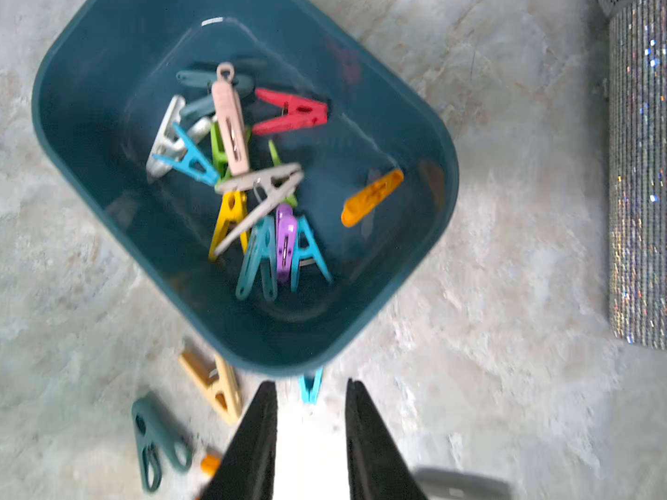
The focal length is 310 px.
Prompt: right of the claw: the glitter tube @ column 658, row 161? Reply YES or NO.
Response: YES

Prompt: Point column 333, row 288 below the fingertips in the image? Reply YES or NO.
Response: NO.

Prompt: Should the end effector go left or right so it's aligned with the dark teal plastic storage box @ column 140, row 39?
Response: Left.

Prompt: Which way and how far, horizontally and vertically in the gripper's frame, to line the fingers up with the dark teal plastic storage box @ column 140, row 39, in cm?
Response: 12.6 cm left and 9.6 cm up.

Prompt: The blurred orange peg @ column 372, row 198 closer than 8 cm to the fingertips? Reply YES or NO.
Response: NO

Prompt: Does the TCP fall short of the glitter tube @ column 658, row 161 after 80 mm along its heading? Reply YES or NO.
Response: YES

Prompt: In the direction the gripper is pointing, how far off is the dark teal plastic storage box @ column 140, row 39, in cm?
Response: About 21.0 cm.

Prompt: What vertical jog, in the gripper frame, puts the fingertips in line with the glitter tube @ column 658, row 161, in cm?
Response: 3.9 cm up.

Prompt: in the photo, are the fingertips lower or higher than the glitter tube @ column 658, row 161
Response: Lower.

